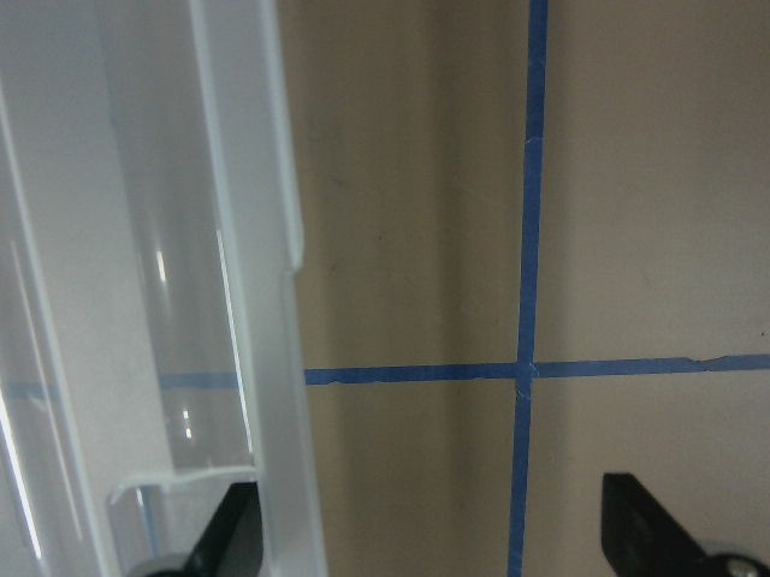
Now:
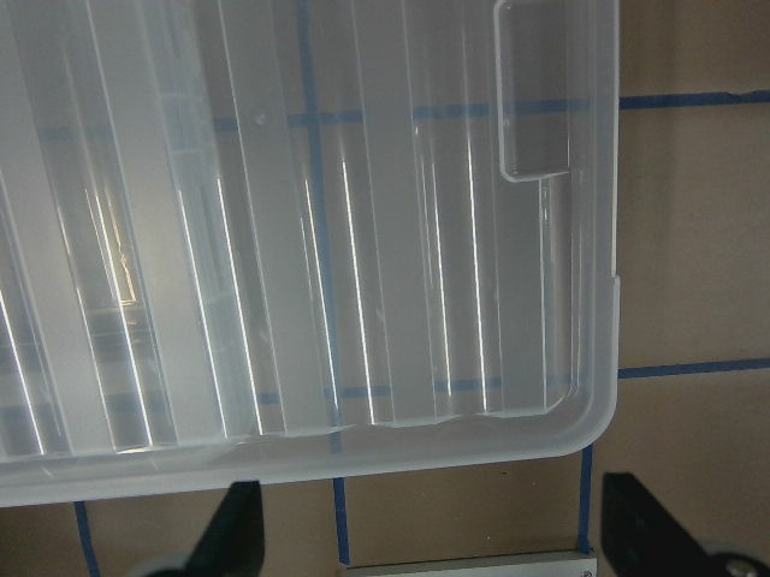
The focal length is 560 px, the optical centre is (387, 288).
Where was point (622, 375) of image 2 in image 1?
out of view
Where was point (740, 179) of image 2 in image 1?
[701, 460]
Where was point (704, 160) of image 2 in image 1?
[655, 438]
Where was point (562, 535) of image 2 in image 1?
out of view
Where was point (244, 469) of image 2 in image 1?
out of view
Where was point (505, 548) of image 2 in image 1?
out of view
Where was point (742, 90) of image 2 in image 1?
[707, 356]
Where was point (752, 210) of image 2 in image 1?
[716, 496]
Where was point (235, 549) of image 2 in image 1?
on the gripper
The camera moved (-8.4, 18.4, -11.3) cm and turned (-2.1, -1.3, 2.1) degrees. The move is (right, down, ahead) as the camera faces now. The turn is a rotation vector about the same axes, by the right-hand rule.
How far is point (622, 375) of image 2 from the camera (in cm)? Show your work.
Match in image 1: out of view, so can't triangulate
Depth ≈ 51.9 cm
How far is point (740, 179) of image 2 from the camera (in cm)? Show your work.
Match in image 1: (701, 460)
Lens distortion: small
Corrected for the turn = (701, 460) rotated by (2.1, 1.3, -2.1) degrees = (720, 428)
Shift in y = 428 − 179 = 249 px
Pixels from centre = 428 − 288 = 140 px
Depth = (focal length × move down − pixels from centre × move ahead) ÷ shift = (560 × 18.4 − 140 × (-11.3)) ÷ 249 = (10304 − (-1582)) ÷ 249 = 11886 ÷ 249 = 47.7 cm
